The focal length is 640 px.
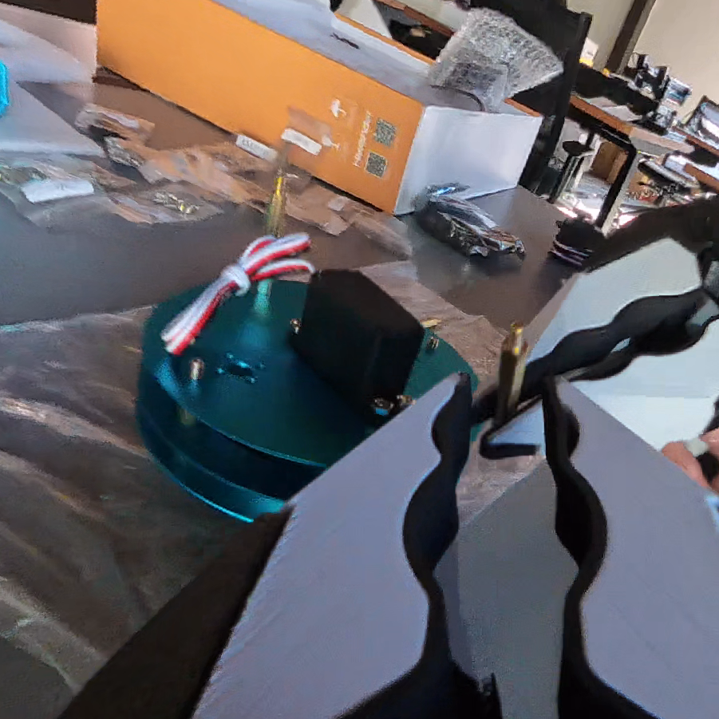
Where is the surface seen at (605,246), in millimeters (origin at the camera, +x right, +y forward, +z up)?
(81, 205, 37)

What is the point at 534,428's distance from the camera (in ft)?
0.534

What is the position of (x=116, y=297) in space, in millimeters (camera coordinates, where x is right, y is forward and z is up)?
(-102, 327, 24)

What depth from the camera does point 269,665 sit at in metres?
0.072

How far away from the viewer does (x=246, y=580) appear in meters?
0.085

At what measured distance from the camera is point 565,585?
232 mm

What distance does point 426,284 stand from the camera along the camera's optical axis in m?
0.450

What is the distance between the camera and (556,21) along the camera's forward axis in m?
2.185

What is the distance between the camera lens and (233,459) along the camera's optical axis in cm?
20.0

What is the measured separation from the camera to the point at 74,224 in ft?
1.228

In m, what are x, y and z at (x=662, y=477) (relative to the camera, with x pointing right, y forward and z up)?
(0.047, 0.091, -0.018)

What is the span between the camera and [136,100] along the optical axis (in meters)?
0.584
